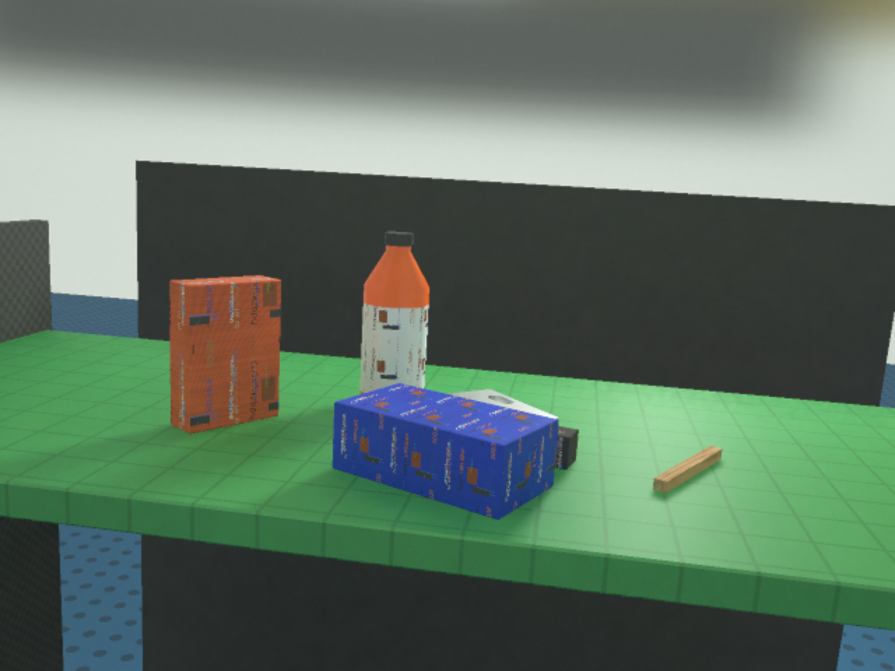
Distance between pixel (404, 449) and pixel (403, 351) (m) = 0.224
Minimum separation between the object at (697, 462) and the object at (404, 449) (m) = 0.085
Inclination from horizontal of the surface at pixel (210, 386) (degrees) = 90
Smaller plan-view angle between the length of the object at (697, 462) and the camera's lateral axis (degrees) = 51
